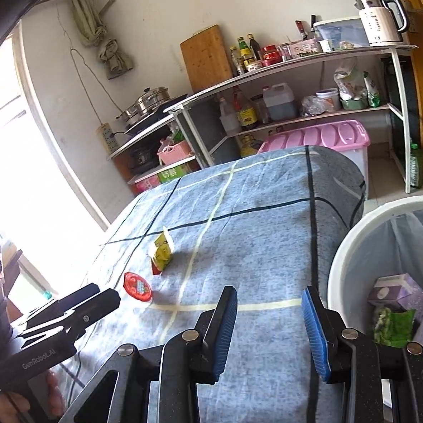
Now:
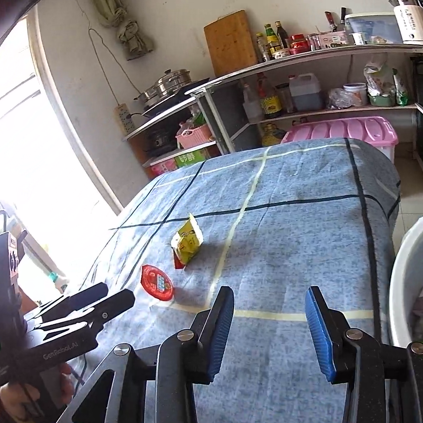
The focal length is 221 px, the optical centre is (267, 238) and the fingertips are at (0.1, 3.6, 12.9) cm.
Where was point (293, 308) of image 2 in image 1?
[245, 300]
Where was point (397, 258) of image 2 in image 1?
[338, 252]
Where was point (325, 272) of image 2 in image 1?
[272, 268]
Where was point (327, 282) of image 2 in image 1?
[273, 276]
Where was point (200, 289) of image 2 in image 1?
[172, 290]
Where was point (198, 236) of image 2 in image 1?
[170, 245]
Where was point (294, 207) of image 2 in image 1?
[252, 215]
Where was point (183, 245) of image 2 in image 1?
[158, 253]
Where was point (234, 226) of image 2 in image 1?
[202, 235]
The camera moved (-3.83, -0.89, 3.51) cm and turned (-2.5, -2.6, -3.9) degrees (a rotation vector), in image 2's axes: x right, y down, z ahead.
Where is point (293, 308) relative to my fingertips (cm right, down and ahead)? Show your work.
In image 1: (245, 300)
Lens distortion: small
Corrected for the turn = (245, 300) rotated by (2.5, 2.6, 3.9) degrees = (251, 288)
Disparity in x = 251 - 293 = -42 px
Pixels from centre = 251 - 267 = -16 px
Depth = (focal length * move right - pixels from centre * move ahead) / disparity = (221 * (-3.83) - (-16) * 3.51) / (-42) = (-846.43 - (-56.16)) / (-42) = -790.27 / (-42) = 18.8 cm
Right of the camera ~ 2.3 cm
Down from the camera ~ 6.2 cm
Offset = (right, down, depth) - fingertips = (2.3, 6.2, 18.8) - (0.1, 3.6, 12.9) = (2.2, 2.6, 5.9) cm
Between the fingers? no
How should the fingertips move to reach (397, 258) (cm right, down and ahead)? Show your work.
In image 1: (338, 252)
Lens distortion: too large to triangulate
Depth ~ 17.6 cm
Right of the camera ~ 11.8 cm
Down from the camera ~ 1.8 cm
Offset = (right, down, depth) - fingertips = (11.8, 1.8, 17.6) - (0.1, 3.6, 12.9) = (11.7, -1.8, 4.7) cm
Between the fingers? no
